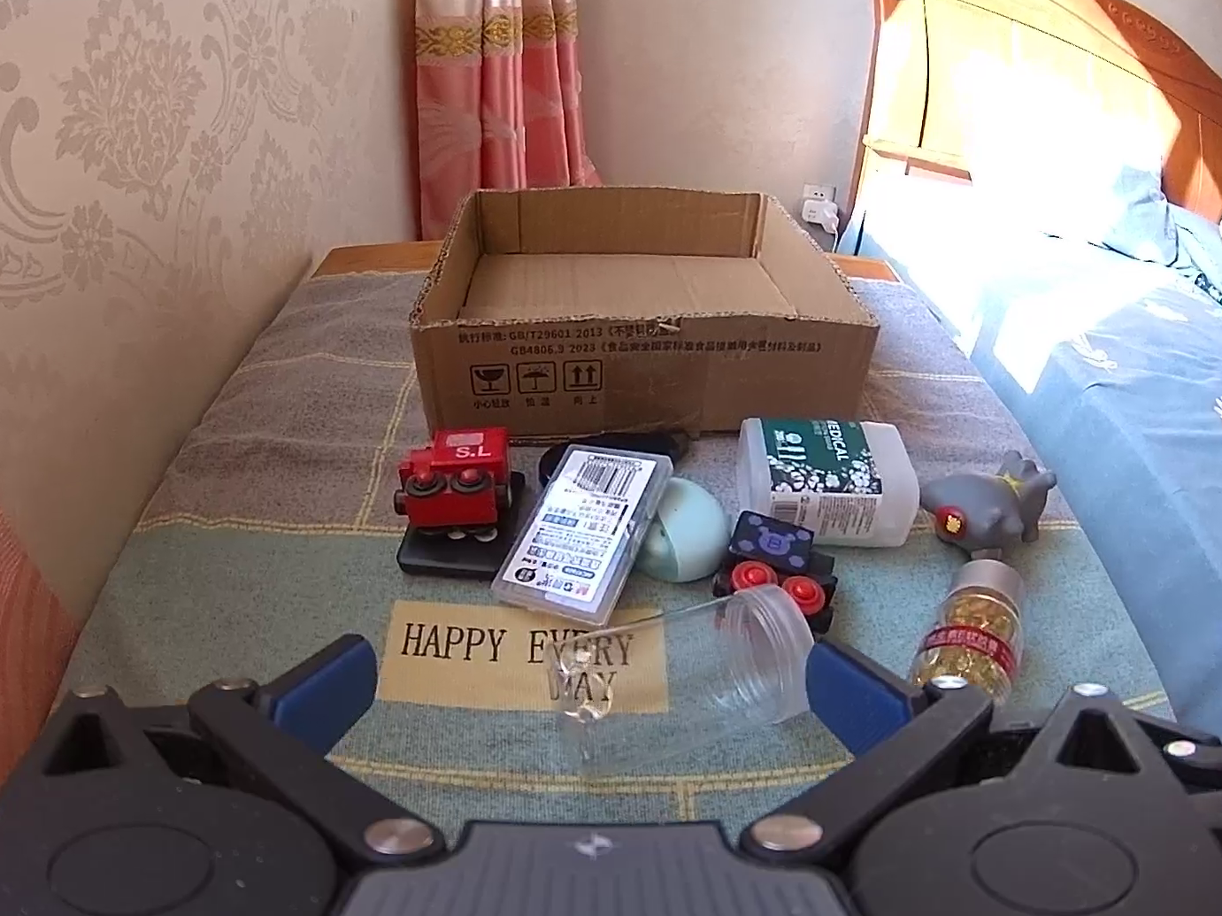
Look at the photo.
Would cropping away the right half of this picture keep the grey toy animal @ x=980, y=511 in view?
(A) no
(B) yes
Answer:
(A)
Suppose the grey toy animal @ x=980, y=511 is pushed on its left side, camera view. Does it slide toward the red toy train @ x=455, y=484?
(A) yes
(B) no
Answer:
(B)
